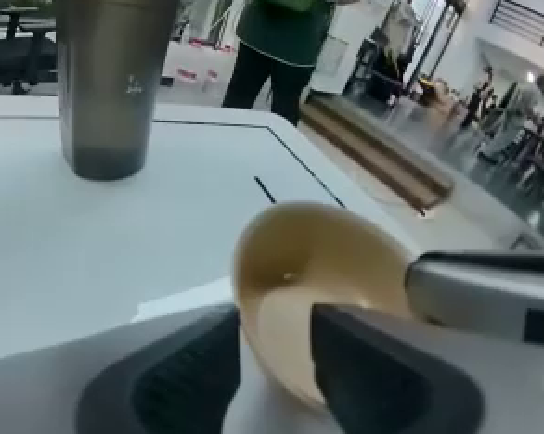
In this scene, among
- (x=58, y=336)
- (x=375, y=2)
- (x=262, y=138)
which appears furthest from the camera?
(x=375, y=2)

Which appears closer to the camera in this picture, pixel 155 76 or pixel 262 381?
pixel 262 381

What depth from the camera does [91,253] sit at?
148 mm

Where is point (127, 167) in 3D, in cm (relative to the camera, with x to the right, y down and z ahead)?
(-11.0, -3.5, 19.6)

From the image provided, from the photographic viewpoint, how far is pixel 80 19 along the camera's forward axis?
4.37 inches

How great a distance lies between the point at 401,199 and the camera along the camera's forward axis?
2.156m

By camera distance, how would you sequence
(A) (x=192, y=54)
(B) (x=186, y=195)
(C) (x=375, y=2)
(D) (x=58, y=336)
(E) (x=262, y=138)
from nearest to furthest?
(D) (x=58, y=336)
(B) (x=186, y=195)
(E) (x=262, y=138)
(A) (x=192, y=54)
(C) (x=375, y=2)

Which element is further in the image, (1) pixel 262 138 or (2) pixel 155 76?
(1) pixel 262 138

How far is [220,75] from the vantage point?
7.779 feet

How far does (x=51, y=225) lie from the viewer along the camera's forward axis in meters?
0.147

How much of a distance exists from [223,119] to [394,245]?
26.2 centimetres

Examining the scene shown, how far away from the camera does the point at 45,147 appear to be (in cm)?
18.7

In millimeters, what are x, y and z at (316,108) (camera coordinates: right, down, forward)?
(489, -1165, 2848)

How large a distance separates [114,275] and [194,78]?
2.532 m

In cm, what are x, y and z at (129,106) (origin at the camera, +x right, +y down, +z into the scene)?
(-9.3, -6.9, 15.9)

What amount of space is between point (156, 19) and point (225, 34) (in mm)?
2933

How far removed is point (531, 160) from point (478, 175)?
1.832 metres

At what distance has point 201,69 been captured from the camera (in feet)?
7.363

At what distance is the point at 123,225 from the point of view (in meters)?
0.171

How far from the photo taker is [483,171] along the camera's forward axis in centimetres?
281.9

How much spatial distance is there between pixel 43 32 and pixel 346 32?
2659 millimetres

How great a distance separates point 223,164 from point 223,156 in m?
0.014

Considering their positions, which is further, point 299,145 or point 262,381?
point 299,145
